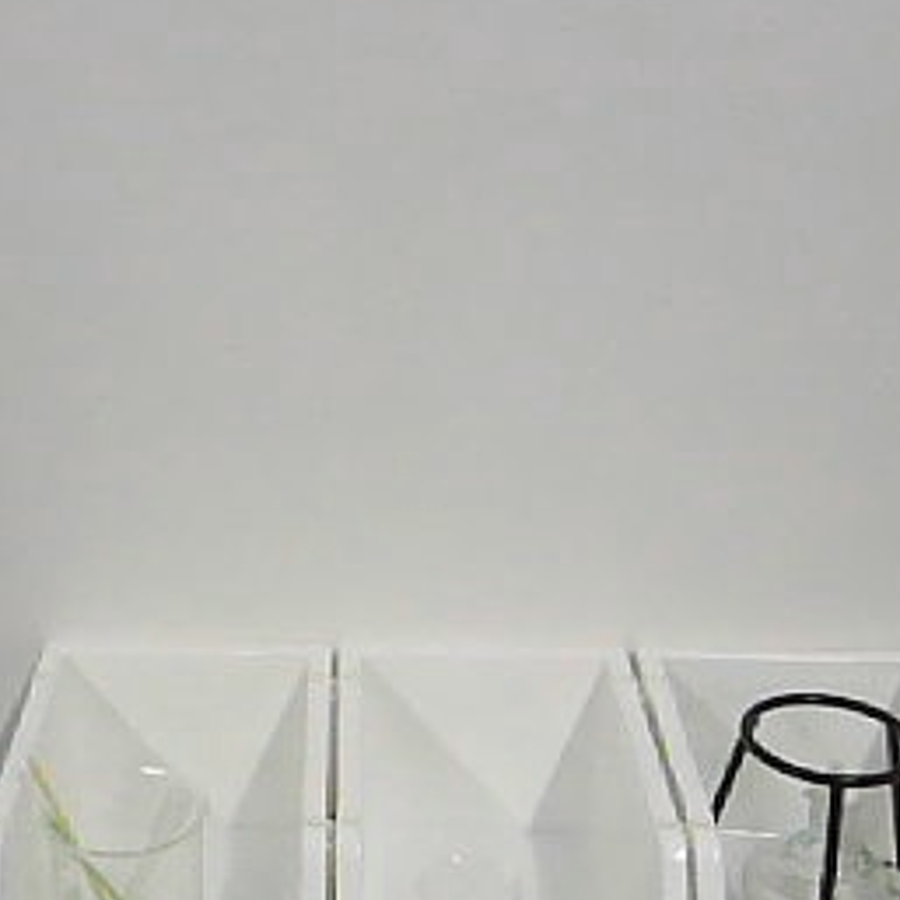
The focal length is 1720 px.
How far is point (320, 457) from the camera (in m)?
0.88
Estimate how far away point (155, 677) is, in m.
0.92
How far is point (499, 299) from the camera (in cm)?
84.4
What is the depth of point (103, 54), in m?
0.80
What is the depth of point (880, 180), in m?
0.83
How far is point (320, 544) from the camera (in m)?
0.90
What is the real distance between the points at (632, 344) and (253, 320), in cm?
18.7
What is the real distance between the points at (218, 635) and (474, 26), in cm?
33.4
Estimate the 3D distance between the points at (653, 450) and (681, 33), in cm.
20.0
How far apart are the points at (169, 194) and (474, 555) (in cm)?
24.0
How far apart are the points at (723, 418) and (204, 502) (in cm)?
26.7
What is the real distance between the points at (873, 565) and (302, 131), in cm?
36.8
